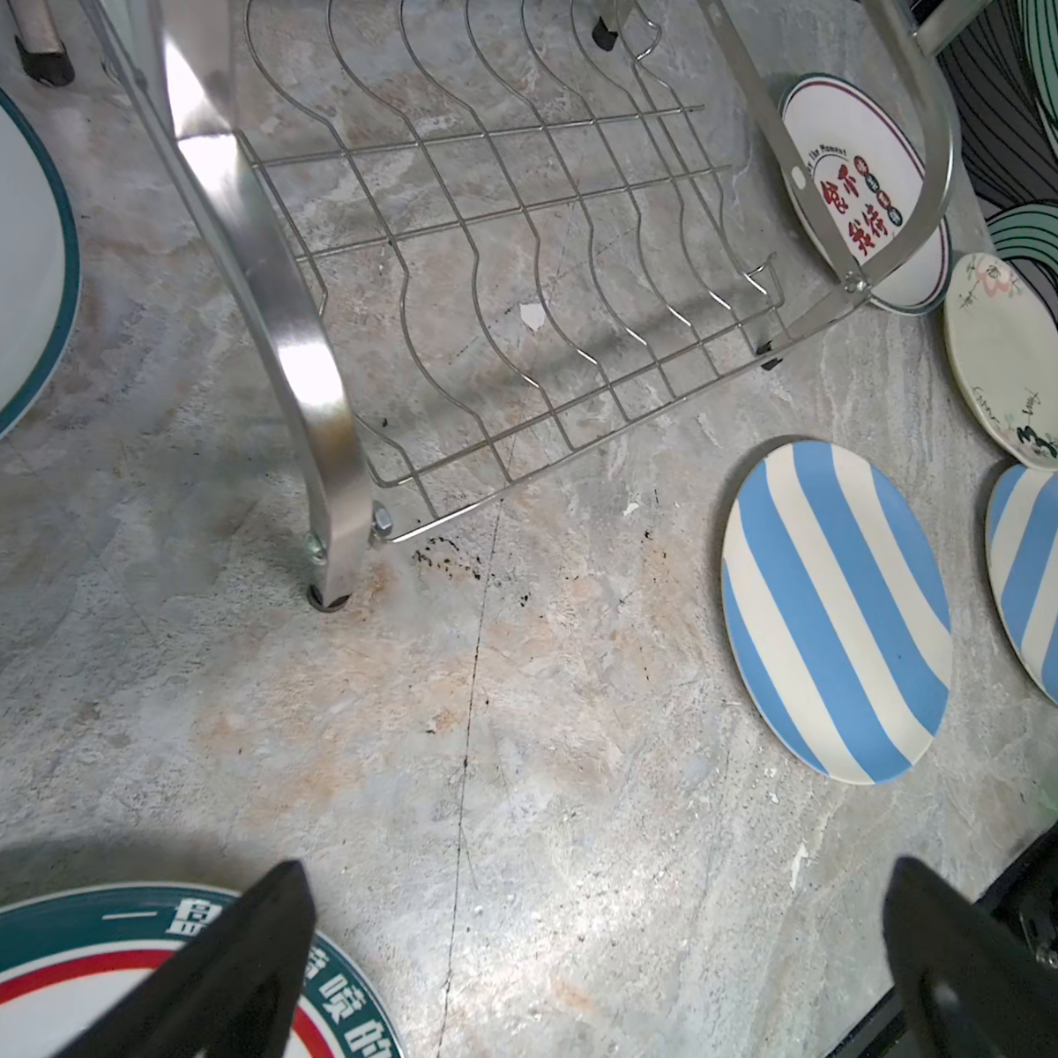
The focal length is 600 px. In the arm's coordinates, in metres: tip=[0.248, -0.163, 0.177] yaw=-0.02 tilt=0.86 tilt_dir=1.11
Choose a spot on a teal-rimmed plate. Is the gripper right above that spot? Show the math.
Teal-rimmed plate: at (13, 979)
Where the gripper would land: (404, 795)
Offset right in the picture ≈ -0.108 m
Offset up in the picture ≈ -0.040 m
Picture right, in the arm's axes = (cos(yaw), sin(yaw)) = (cos(-0.02), sin(-0.02)) = (1.000, -0.020)
Picture up, in the arm's axes = (-sin(yaw), cos(yaw)) = (0.020, 1.000)
Move = offset right × picture right + offset up × picture up = -0.108 × (1.000, -0.020) + (-0.040) × (0.020, 1.000) = (-0.109, -0.038) m
Goal = tip + move = (0.248, -0.163) + (-0.109, -0.038) = (0.139, -0.201) m
Length of the move = √((-0.109)² + (-0.038)²) = 0.115 m
Lined up (within 0.02 m)? 0.115 ≥ 0.02, so no
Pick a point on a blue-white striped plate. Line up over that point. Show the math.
Blue-white striped plate: at (836, 611)
Where the gripper would land: (404, 795)
Offset right in the picture ≈ 0.261 m
Offset up in the picture ≈ 0.090 m
Picture right, in the arm's axes = (cos(yaw), sin(yaw)) = (cos(-0.02), sin(-0.02)) = (1.000, -0.020)
Picture up, in the arm's axes = (-sin(yaw), cos(yaw)) = (0.020, 1.000)
Move = offset right × picture right + offset up × picture up = 0.261 × (1.000, -0.020) + 0.090 × (0.020, 1.000) = (0.263, 0.085) m
Goal = tip + move = (0.248, -0.163) + (0.263, 0.085) = (0.511, -0.078) m
Length of the move = √(0.263² + 0.085²) = 0.276 m
Lined up to begin with (within 0.02 m)? 0.276 ≥ 0.02, so no
